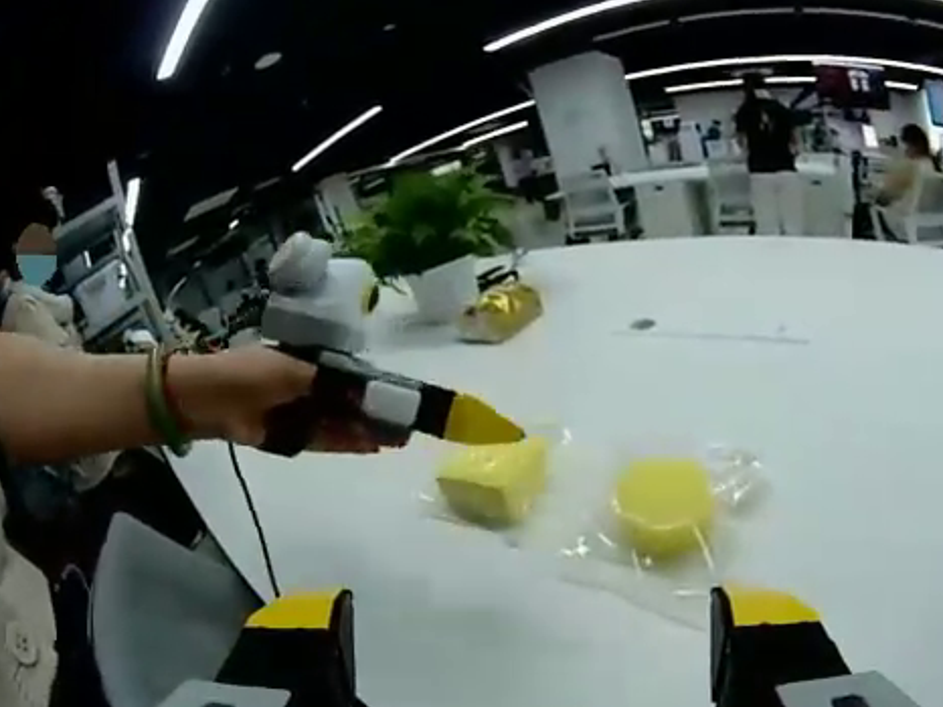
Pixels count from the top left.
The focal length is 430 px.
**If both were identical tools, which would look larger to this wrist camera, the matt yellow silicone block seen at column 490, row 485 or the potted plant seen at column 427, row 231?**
the matt yellow silicone block

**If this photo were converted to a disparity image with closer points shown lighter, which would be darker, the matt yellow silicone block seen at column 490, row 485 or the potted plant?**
the potted plant

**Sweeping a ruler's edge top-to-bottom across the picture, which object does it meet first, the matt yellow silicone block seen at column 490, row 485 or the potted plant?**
the potted plant

